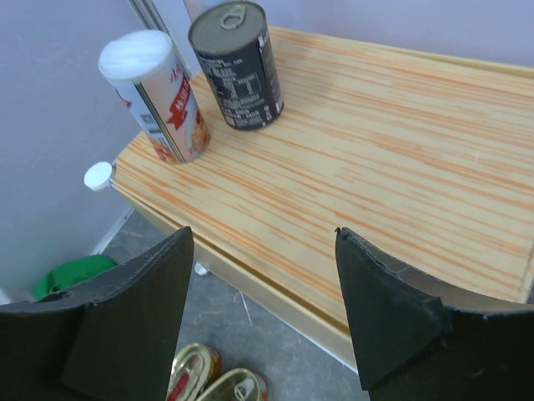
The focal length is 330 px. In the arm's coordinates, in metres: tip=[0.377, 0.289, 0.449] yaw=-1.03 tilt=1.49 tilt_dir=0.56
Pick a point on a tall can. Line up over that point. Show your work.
Tall can: pixel (229, 35)
Where the gripper would land: (307, 312)
Gap right in the image ~ -0.036 m
Gap up in the image ~ 0.219 m
Image right, in the arm's axes = (cos(yaw), sin(yaw)) = (cos(-1.03), sin(-1.03)) = (0.515, -0.857)
Image up, in the arm's axes = (-sin(yaw), cos(yaw)) = (0.857, 0.515)
Move = gap right * image right + gap up * image up = -0.036 * (0.515, -0.857) + 0.219 * (0.857, 0.515) = (0.169, 0.144) m
Goal = tip + move = (0.377, 0.289) + (0.169, 0.144) = (0.546, 0.433) m
Distance to move = sqrt(0.169**2 + 0.144**2) = 0.222 m
Lined up to begin with (within 0.02 m)? 0.222 >= 0.02, so no
